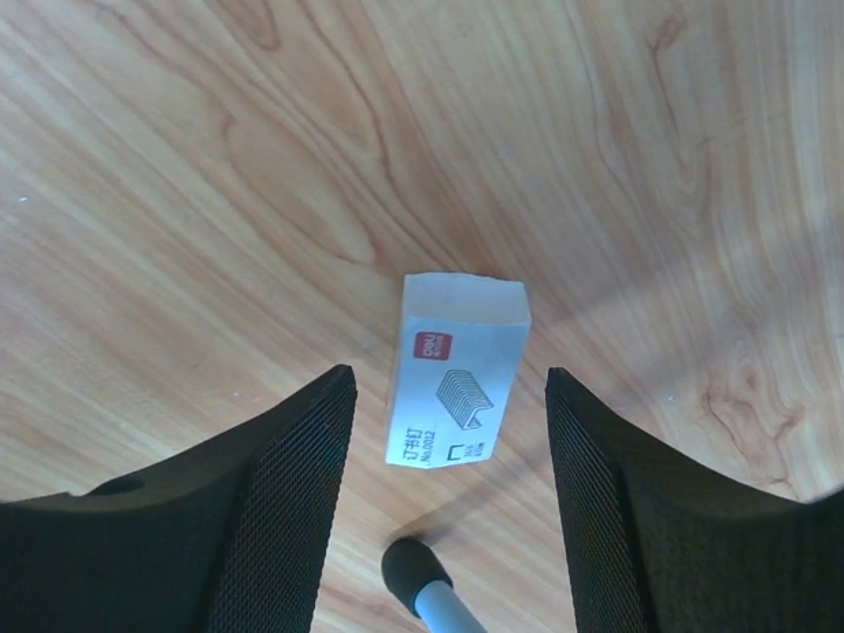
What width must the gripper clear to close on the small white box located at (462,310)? 2.9 cm
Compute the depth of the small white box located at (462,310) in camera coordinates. 13.9 cm
